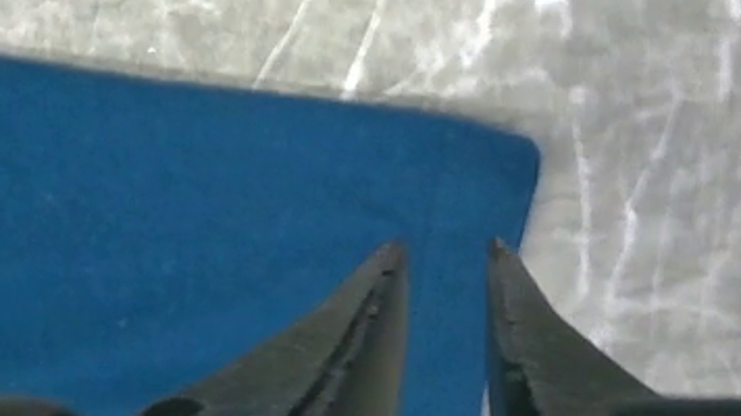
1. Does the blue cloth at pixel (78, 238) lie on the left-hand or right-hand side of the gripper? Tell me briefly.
Easy: left.
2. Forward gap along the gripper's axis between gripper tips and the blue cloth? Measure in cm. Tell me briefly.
Around 3.9 centimeters forward.
